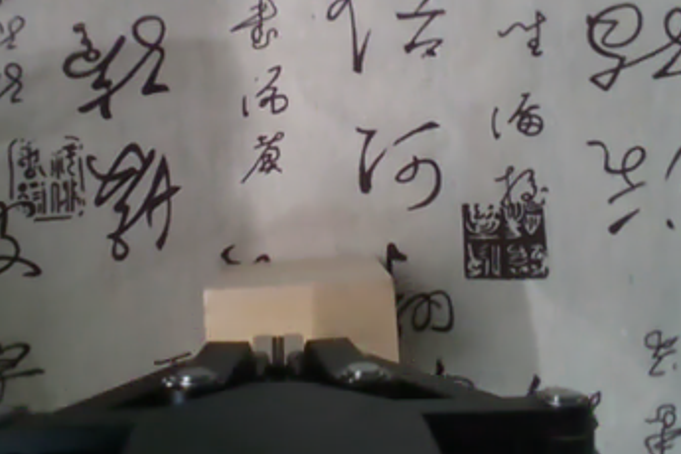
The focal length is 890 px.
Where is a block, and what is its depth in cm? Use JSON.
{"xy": [299, 301], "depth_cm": 27.6}
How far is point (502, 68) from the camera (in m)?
0.335
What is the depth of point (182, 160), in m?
0.333
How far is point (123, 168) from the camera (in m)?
0.334
